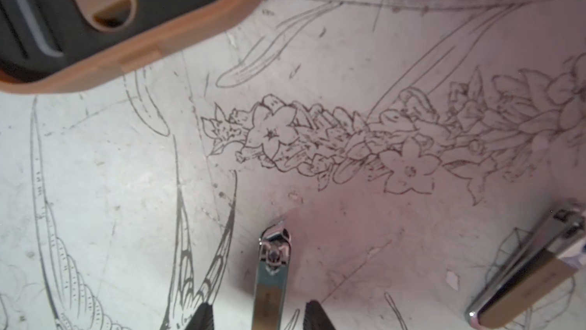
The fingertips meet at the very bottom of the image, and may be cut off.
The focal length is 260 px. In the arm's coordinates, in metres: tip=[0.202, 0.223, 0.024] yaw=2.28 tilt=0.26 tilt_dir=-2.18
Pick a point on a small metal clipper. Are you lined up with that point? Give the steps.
Small metal clipper: at (269, 288)
Going straight down, the gripper lands at: (262, 297)
Offset right in the image ≈ 0.003 m
Offset up in the image ≈ 0.004 m
Image right, in the arm's axes = (cos(yaw), sin(yaw)) = (cos(2.28), sin(2.28)) = (-0.651, 0.759)
Image up, in the arm's axes = (-sin(yaw), cos(yaw)) = (-0.759, -0.651)
Move = offset right × image right + offset up × image up = 0.003 × (-0.651, 0.759) + 0.004 × (-0.759, -0.651) = (-0.005, 0.000) m
Target = tip + move = (0.202, 0.223) + (-0.005, 0.000) = (0.197, 0.223) m
Length of the move = √((-0.005)² + 0.000²) = 0.005 m
Lined up (within 0.02 m)? 0.005 < 0.02, so yes
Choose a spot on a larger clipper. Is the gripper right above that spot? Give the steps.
Larger clipper: at (534, 271)
Going straight down, the gripper lands at: (262, 297)
Offset right in the image ≈ 0.097 m
Offset up in the image ≈ 0.017 m
Image right, in the arm's axes = (cos(yaw), sin(yaw)) = (cos(2.28), sin(2.28)) = (-0.651, 0.759)
Image up, in the arm's axes = (-sin(yaw), cos(yaw)) = (-0.759, -0.651)
Move = offset right × image right + offset up × image up = 0.097 × (-0.651, 0.759) + 0.017 × (-0.759, -0.651) = (-0.076, 0.063) m
Target = tip + move = (0.202, 0.223) + (-0.076, 0.063) = (0.126, 0.286) m
Length of the move = √((-0.076)² + 0.063²) = 0.099 m
Lined up (within 0.02 m)? 0.099 ≥ 0.02, so no
